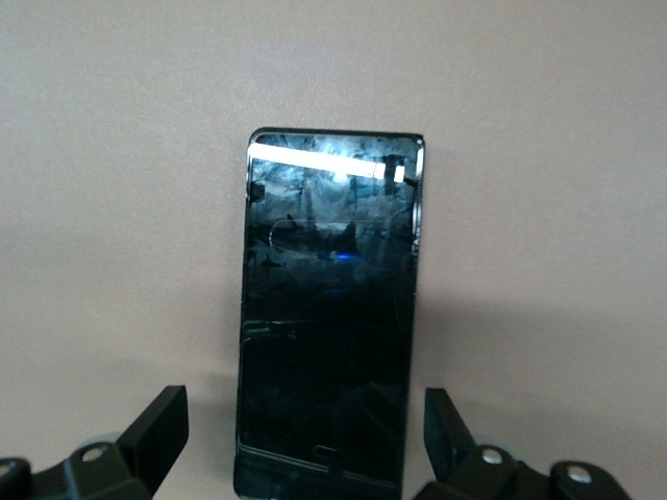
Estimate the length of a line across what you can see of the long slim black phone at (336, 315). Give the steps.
Physical size ~ 7.1 cm
Opposite edges: (242, 312), (412, 319)
Size in the image = sqrt((412 - 242)**2 + (319 - 312)**2) = 170 px
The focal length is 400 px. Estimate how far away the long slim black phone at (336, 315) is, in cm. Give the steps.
Depth = focal length * physical size / size in the image = 400 * 7.1 / 170 = 16.7 cm
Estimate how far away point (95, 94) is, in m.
0.17
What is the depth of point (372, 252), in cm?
16.4
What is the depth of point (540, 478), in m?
0.10
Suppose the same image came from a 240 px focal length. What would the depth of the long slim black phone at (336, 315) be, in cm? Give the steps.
Depth = focal length * physical size / size in the image = 240 * 7.1 / 170 = 10.0 cm
